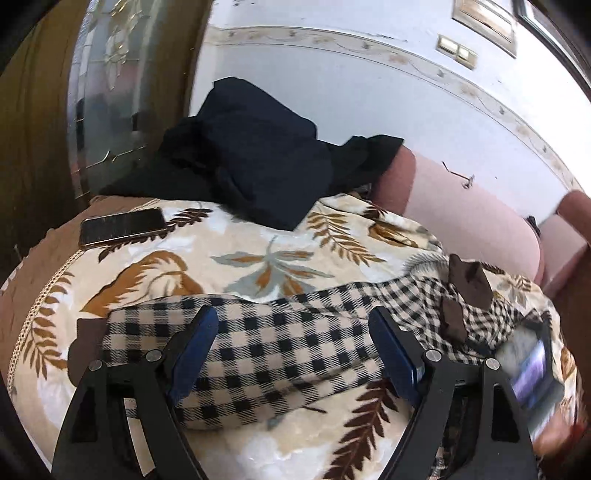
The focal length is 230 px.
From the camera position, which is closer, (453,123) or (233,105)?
(233,105)

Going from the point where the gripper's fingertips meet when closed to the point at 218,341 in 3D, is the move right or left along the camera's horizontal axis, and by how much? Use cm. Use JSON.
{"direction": "left", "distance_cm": 6.8}

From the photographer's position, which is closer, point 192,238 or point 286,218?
point 192,238

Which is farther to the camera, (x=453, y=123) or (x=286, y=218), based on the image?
(x=453, y=123)

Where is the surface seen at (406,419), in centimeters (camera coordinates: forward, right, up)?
(17.4, 12.4, -19.1)

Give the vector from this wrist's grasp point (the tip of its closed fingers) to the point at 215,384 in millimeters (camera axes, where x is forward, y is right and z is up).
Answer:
(27, -65, -81)

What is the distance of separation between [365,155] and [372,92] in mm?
330

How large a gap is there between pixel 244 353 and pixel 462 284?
450 millimetres

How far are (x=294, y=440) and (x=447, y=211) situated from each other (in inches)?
25.07

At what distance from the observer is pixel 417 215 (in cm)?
55.2

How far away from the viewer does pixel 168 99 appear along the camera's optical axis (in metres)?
0.693

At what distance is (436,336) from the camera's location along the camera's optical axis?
26.5cm

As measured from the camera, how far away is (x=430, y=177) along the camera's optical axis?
1.796 feet

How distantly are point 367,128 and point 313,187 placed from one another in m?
0.494

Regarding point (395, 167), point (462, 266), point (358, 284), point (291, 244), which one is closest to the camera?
point (358, 284)

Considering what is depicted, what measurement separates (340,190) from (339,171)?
0.156 feet

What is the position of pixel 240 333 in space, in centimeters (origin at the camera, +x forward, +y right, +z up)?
(19.6, -4.9, -8.0)

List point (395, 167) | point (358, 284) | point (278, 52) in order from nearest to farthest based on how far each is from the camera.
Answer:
point (358, 284), point (395, 167), point (278, 52)

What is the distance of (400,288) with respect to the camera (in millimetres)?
357

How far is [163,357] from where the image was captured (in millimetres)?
66

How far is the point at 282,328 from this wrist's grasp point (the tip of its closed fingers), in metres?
0.090

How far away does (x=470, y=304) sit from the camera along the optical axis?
0.346m

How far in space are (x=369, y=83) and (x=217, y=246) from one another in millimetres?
770

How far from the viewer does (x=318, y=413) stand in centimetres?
16.9

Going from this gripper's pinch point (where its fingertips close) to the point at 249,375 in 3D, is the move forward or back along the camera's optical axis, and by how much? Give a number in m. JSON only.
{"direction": "forward", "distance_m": 0.045}

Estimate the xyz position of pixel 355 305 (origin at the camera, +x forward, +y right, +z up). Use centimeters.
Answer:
(28.0, 8.0, -7.6)

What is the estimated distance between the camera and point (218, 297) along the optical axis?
20.9 centimetres
